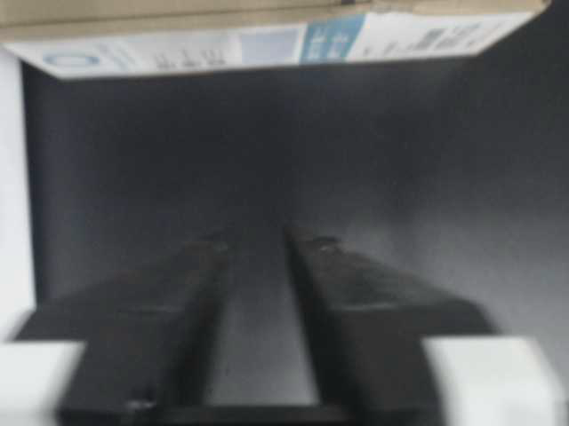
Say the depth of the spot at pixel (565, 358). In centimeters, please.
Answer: 21.0
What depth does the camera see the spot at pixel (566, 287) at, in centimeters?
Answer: 21.2
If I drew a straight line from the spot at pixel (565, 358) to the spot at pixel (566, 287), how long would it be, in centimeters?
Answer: 2.7
